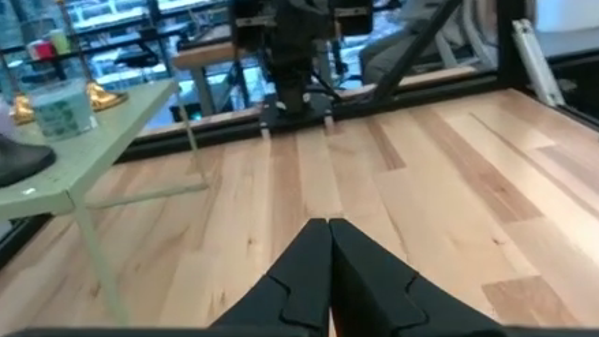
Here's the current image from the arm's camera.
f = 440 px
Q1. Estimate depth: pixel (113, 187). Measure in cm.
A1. 69.1 centimetres

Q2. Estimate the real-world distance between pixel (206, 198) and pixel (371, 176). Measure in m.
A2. 0.219 metres

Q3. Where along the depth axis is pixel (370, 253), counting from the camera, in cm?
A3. 8.4 centimetres

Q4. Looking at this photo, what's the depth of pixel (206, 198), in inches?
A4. 23.2 inches

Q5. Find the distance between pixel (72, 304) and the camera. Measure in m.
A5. 0.426 metres

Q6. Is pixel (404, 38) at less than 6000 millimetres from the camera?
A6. yep

